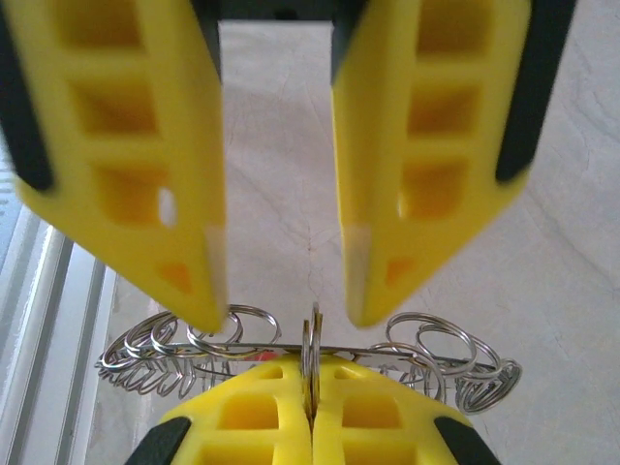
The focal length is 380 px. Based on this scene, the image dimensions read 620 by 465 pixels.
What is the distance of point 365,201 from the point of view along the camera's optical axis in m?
0.06

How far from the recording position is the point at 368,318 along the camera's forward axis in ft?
0.22

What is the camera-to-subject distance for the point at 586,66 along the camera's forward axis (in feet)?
1.38

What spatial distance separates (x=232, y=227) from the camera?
1.035 ft

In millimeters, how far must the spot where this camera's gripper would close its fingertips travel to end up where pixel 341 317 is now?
196

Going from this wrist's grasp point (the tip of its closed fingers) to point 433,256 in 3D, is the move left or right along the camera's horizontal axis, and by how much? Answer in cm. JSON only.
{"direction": "right", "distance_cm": 2.0}

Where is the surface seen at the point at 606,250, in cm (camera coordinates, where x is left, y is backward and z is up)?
(-25.4, -31.8, -1.4)

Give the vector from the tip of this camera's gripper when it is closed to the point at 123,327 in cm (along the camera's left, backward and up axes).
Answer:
(13.4, -18.3, -3.4)

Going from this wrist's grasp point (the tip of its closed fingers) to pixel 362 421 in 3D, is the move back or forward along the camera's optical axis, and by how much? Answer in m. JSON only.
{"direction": "back", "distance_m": 0.020}

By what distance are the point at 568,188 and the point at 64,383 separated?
0.44 metres

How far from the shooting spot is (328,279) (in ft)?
0.98

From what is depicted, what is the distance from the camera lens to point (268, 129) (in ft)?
1.19

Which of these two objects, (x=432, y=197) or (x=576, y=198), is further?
(x=576, y=198)

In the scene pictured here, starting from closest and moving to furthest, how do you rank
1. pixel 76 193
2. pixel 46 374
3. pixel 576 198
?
pixel 76 193, pixel 46 374, pixel 576 198

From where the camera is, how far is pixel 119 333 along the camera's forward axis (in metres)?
0.27

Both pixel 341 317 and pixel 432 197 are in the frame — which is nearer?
pixel 432 197

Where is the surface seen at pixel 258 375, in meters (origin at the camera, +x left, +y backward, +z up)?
(0.010, -0.079, -0.030)

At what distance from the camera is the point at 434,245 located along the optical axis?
62mm

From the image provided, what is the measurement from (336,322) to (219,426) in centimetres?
22.6

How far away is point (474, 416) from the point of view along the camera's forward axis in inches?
10.11

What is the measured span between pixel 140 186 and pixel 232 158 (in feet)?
0.97

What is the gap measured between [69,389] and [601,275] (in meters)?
0.41

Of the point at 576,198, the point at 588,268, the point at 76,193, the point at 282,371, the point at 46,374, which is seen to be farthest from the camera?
the point at 576,198

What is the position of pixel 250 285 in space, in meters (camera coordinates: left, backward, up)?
(0.042, -0.294, -0.040)

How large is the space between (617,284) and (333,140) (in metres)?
0.27

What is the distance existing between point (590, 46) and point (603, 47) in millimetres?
14

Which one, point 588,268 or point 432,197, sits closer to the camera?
point 432,197
